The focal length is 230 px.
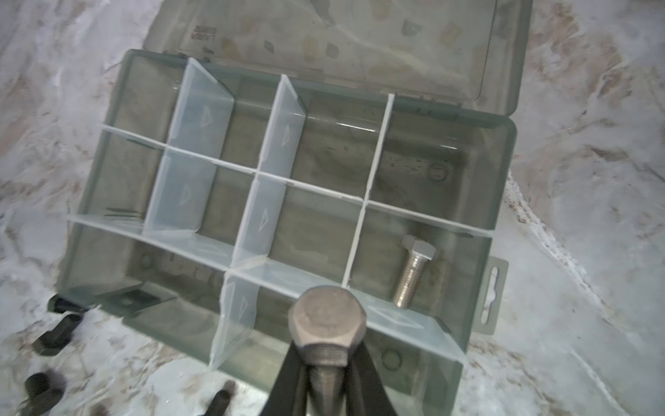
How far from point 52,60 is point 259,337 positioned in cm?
38.3

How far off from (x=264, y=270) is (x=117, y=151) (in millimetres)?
166

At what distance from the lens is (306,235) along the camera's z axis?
0.197 metres

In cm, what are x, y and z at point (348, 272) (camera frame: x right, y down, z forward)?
(1.3, 3.6, 13.7)

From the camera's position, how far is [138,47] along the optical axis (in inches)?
9.98

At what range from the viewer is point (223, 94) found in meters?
0.204

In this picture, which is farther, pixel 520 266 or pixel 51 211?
pixel 51 211

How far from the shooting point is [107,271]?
0.711 ft

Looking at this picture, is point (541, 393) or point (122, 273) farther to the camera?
point (122, 273)

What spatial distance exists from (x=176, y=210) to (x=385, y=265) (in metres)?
0.171

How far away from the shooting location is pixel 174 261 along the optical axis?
22.2 centimetres

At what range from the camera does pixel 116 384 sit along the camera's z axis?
22.5cm

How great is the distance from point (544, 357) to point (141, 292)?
12.73 inches

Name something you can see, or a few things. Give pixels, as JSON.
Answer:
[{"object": "silver hex-head screw", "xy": [328, 324]}]

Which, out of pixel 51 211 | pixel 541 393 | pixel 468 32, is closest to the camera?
pixel 541 393

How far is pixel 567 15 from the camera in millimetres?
181

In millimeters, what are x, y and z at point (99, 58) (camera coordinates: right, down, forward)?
(-257, -155, 262)

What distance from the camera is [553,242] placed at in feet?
0.558
